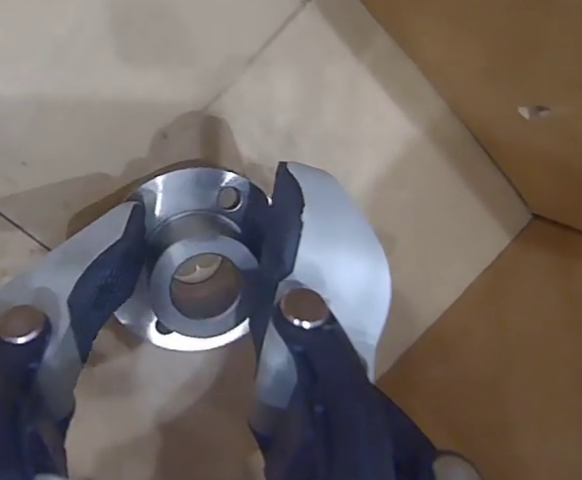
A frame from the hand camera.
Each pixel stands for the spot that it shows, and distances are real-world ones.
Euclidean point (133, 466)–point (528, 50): 16.3 cm
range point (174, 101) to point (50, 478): 9.2 cm
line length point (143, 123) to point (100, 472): 11.7 cm
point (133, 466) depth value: 15.8 cm
